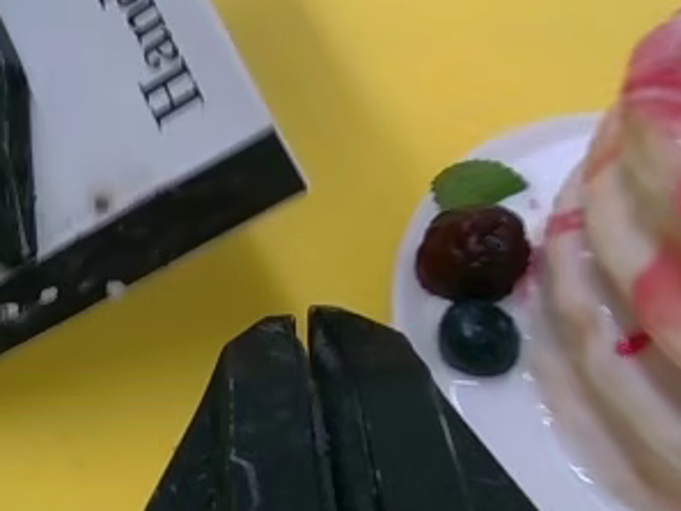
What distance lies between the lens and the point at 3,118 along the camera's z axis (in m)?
0.13

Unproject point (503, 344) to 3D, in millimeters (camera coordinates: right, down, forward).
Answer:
(28, 16, 163)

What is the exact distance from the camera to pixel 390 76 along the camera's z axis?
9.03 inches

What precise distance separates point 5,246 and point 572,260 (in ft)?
0.30

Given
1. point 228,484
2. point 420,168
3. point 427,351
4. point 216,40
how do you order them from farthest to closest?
1. point 420,168
2. point 427,351
3. point 216,40
4. point 228,484

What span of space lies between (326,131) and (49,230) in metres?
0.09

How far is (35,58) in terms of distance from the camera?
0.14 m

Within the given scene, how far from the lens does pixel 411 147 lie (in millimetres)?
215

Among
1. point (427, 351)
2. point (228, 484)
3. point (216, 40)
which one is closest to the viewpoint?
point (228, 484)

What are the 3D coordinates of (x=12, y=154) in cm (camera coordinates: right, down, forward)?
(-5.1, -1.6, 13.4)

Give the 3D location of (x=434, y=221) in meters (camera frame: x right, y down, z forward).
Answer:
(0.018, -0.007, 0.177)

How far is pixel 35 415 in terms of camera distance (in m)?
0.15

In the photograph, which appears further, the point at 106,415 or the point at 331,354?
the point at 106,415

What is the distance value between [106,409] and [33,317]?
0.02 meters

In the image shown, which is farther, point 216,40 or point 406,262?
point 406,262

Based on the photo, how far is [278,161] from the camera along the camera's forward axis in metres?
0.14

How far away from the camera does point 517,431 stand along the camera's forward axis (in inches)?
6.22

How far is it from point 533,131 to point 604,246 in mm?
66

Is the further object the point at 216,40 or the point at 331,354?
the point at 216,40

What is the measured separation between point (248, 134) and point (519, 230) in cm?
5.9

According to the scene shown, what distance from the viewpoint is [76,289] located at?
0.14 meters

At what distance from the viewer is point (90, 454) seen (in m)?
0.15
